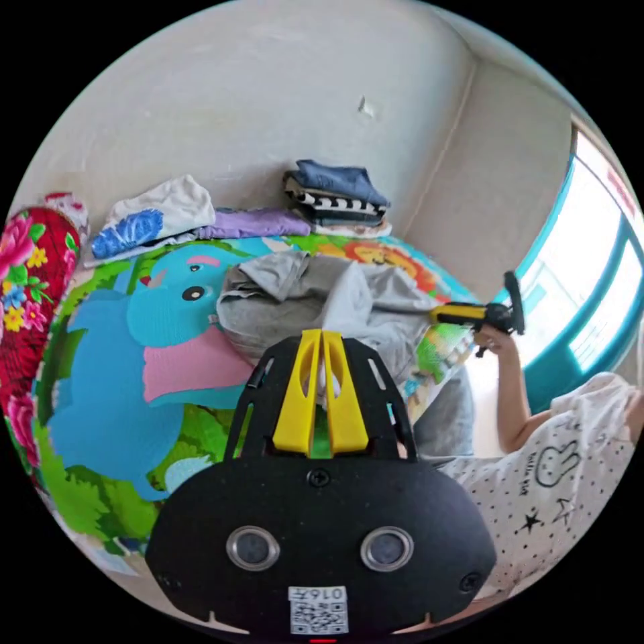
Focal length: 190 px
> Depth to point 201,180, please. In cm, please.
Maybe 70.2 cm.
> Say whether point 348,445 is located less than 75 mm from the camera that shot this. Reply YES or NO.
YES
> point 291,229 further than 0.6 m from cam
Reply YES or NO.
YES
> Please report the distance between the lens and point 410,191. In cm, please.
166.4 cm from the camera.
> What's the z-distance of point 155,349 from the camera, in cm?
28.9 cm or so.
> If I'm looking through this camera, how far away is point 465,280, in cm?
Around 177.3 cm.
